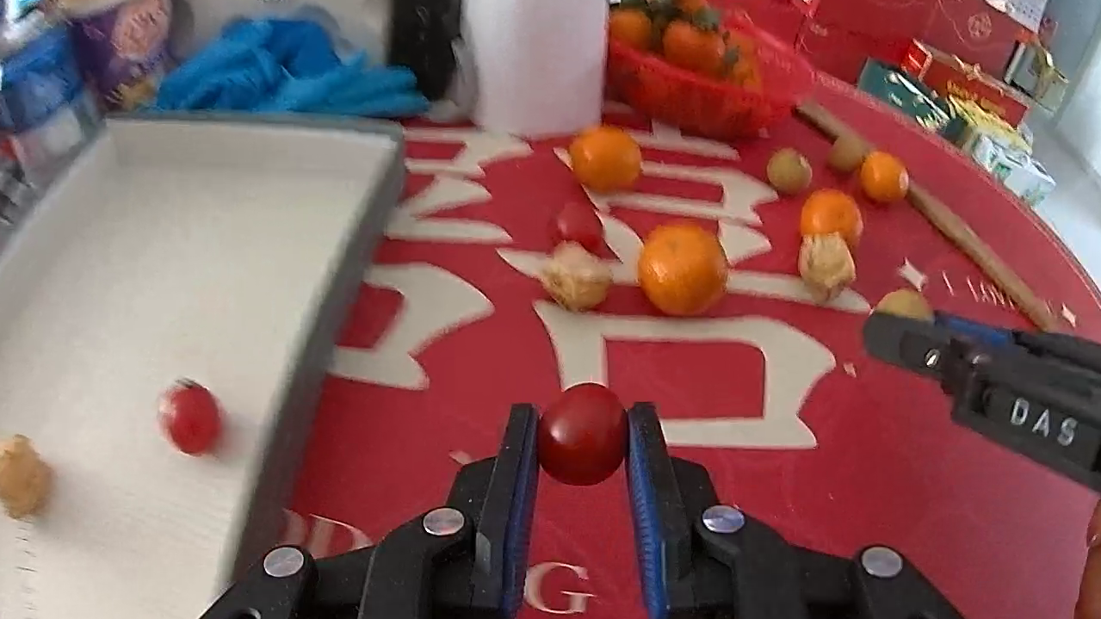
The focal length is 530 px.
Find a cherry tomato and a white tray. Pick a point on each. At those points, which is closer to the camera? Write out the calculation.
Cherry tomato: pixel (583, 444), depth ≈ 10.3 cm
White tray: pixel (161, 250), depth ≈ 19.7 cm
Compare the depths: 10.3 < 19.7
Closer to the camera: cherry tomato
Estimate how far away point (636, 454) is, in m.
0.097
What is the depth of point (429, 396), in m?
0.181
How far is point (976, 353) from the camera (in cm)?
12.3
